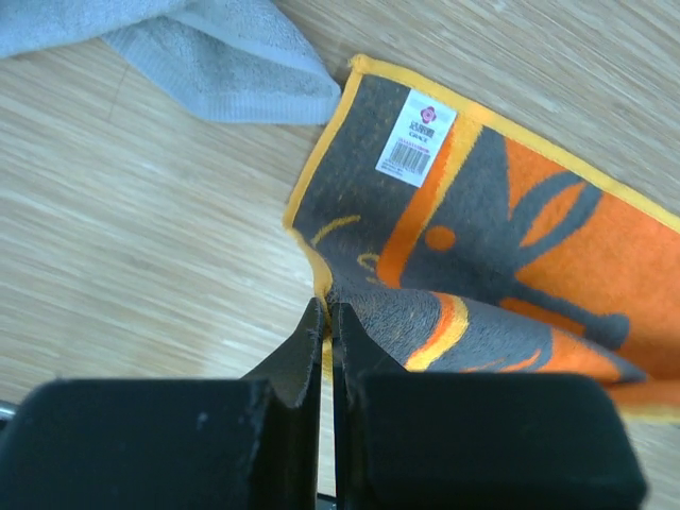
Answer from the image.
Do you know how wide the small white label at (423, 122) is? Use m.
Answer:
Roughly 0.030 m.
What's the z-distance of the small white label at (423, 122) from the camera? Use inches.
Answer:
The camera is 9.4 in from the small white label at (423, 122).
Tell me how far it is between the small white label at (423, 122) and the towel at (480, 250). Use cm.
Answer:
Looks like 9.2 cm.
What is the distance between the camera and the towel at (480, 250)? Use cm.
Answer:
Depth: 27.4 cm.
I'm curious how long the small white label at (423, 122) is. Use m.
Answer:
around 0.048 m
